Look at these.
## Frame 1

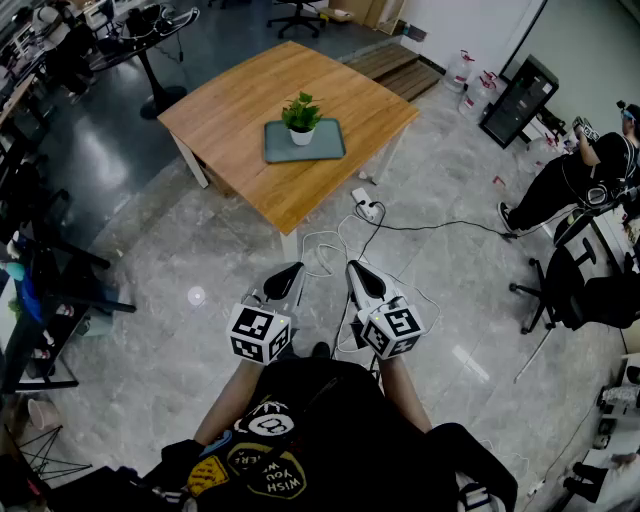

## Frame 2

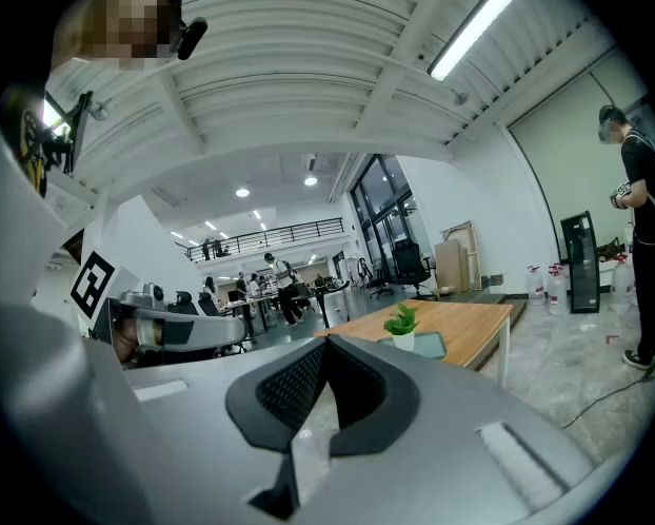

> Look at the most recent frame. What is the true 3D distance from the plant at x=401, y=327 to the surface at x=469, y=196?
2.98 m.
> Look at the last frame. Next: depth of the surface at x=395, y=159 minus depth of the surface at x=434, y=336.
3.20 m.
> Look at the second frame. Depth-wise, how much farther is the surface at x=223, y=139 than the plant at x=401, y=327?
0.62 m.
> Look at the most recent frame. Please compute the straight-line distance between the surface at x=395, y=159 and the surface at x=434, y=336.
4.82 m.
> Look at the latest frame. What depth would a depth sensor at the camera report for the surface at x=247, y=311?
3.29 m.
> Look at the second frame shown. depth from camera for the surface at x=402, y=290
4.07 m.
